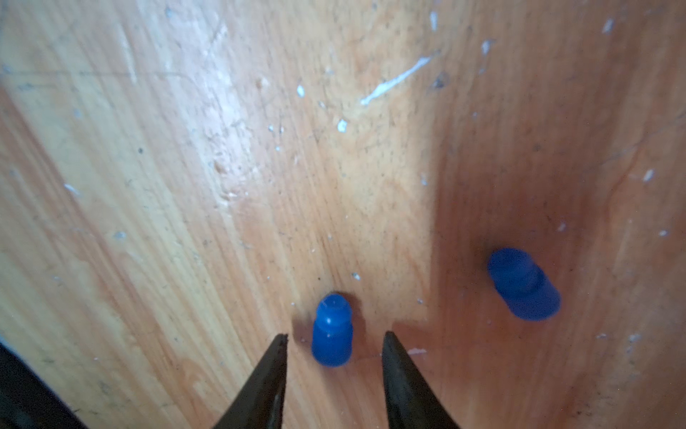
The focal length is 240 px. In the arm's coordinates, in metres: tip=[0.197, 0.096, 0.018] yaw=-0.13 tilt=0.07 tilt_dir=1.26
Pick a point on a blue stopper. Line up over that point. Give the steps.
Blue stopper: at (331, 331)
Spot straight below the gripper: (337, 346)
Gap right in the image ≈ -0.003 m
Gap up in the image ≈ 0.012 m
Image right, in the arm's axes = (cos(yaw), sin(yaw)) = (cos(-0.13), sin(-0.13)) = (0.992, -0.130)
Image up, in the arm's axes = (-sin(yaw), cos(yaw)) = (0.130, 0.992)
Move = gap right × image right + gap up × image up = -0.003 × (0.992, -0.130) + 0.012 × (0.130, 0.992) = (-0.001, 0.012) m
New position = tip + move = (0.197, 0.096) + (-0.001, 0.012) = (0.196, 0.108) m
Distance to move = √((-0.001)² + 0.012²) = 0.012 m
Lined up to begin with (within 0.02 m)? 0.012 < 0.02, so yes
